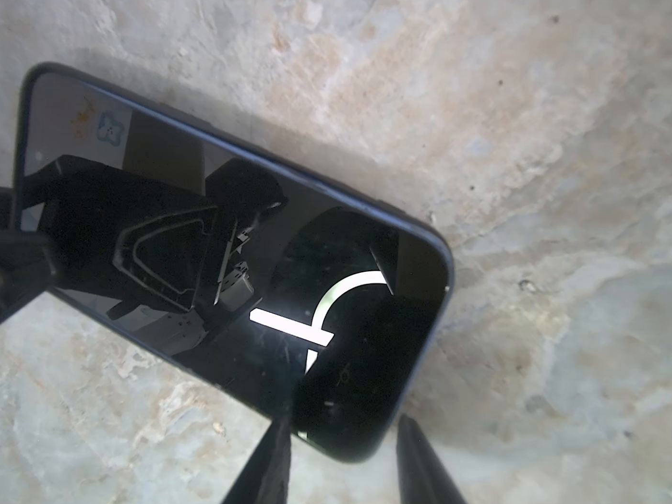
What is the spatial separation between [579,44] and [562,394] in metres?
0.092

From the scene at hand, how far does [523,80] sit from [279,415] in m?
0.123

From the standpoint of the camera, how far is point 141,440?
0.456ft

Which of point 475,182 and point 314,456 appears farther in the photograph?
point 314,456

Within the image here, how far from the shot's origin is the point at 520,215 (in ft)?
0.298

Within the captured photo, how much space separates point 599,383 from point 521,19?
0.098m

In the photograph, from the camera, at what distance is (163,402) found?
5.22 inches

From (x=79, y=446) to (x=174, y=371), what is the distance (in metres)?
0.068

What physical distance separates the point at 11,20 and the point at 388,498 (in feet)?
0.693

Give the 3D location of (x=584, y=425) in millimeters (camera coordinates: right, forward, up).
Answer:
(76, 96, -49)

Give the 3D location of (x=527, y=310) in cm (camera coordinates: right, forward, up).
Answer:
(5.7, 9.4, -1.6)

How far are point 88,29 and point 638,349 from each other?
19.8 cm

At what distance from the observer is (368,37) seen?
0.303 ft

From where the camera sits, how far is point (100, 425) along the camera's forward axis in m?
0.143

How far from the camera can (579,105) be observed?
3.27 inches

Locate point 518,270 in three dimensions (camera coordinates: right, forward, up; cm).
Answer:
(5.3, 9.3, -0.5)

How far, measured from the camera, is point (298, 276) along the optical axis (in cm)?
10.2

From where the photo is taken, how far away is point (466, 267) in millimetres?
97

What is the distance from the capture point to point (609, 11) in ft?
0.258

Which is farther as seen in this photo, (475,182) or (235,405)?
(235,405)
